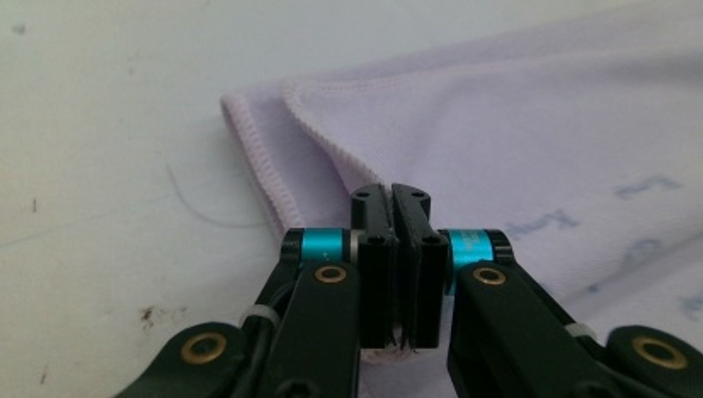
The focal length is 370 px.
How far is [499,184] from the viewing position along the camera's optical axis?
144 millimetres

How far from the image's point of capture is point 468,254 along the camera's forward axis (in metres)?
0.08

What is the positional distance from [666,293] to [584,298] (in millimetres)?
49

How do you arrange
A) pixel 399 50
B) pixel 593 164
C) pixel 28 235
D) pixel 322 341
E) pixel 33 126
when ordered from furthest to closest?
pixel 399 50 → pixel 593 164 → pixel 33 126 → pixel 28 235 → pixel 322 341

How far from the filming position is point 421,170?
139 millimetres

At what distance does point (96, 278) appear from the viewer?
112mm

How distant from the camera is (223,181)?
0.14 m

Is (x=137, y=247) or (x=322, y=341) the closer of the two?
(x=322, y=341)

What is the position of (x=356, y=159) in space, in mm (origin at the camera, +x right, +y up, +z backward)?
(2, 13, -117)

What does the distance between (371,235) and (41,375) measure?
0.315ft

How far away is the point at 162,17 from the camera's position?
186 mm

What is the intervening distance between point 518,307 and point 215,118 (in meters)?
0.14

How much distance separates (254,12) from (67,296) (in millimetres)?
160

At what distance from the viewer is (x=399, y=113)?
154 millimetres

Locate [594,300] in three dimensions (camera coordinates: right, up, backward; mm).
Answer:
(77, -32, -116)

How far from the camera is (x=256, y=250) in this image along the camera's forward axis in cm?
12.4

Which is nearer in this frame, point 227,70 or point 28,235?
point 28,235

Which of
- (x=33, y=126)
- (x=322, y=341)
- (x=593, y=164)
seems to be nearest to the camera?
(x=322, y=341)

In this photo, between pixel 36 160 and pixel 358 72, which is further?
pixel 358 72

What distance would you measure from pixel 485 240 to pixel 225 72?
0.463 ft

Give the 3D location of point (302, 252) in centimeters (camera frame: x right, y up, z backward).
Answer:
(-1.1, -1.2, -8.2)

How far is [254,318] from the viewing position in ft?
0.21

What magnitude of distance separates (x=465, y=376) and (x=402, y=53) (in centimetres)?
16.5
